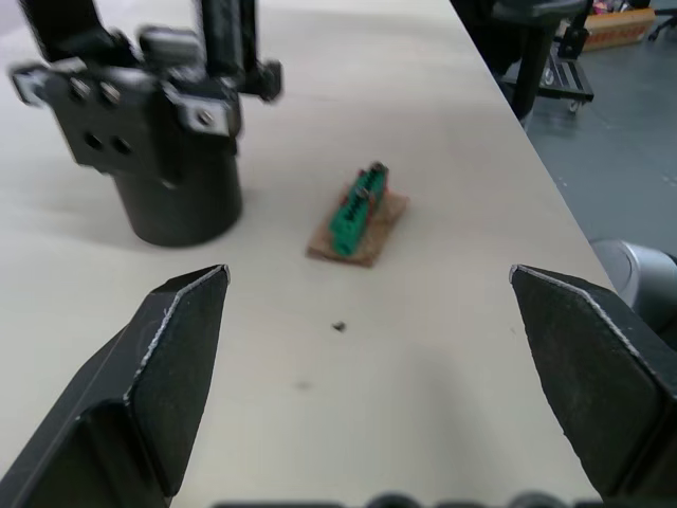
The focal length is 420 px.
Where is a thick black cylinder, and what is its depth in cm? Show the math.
Pixel: (186, 212)
Edge pixels: (127, 214), (237, 173)
Size in the image = sqrt((237 - 127)^2 + (214 - 173)^2) = 117 px
Physical size: about 4.4 cm
Depth = focal length * physical size / size in the image = 420 * 4.4 / 117 = 15.8 cm
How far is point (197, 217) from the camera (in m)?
0.156
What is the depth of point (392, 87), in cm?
28.9
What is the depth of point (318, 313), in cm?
14.2
